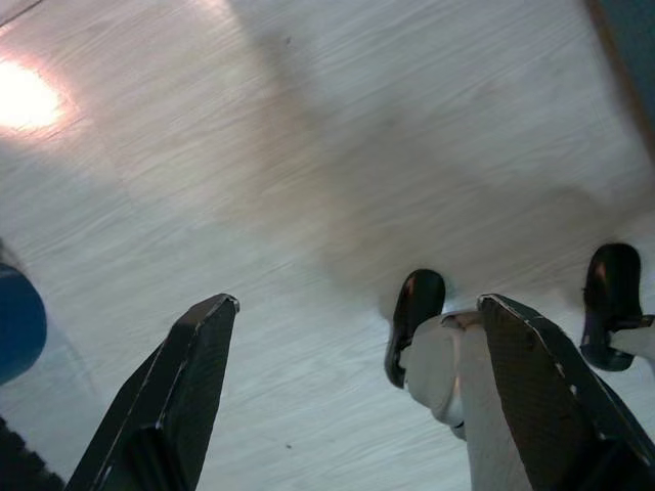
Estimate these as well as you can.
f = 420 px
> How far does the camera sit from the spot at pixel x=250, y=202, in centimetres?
I'd say 62.6 cm.
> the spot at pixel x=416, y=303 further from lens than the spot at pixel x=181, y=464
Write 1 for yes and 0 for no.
1
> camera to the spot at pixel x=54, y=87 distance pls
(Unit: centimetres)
About 61.8 cm.
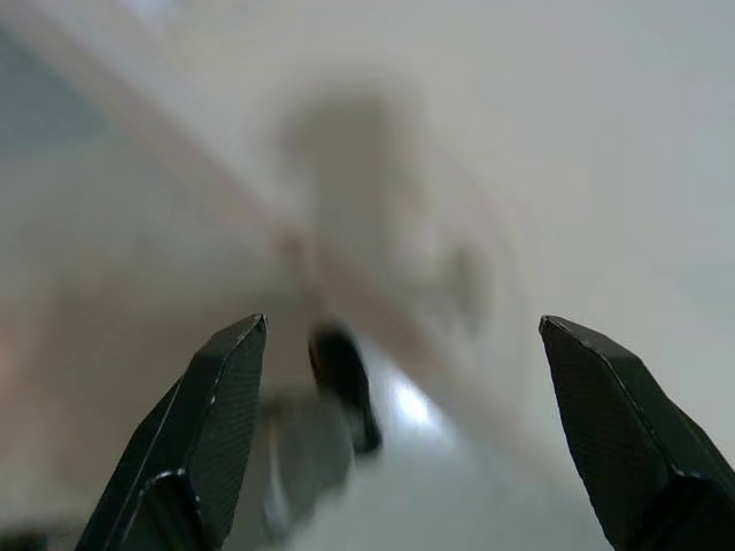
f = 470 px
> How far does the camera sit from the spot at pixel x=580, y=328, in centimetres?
I'd say 9.6 cm.
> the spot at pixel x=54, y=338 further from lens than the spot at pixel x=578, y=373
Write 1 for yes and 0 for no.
1
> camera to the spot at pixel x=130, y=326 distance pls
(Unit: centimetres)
About 83.7 cm.
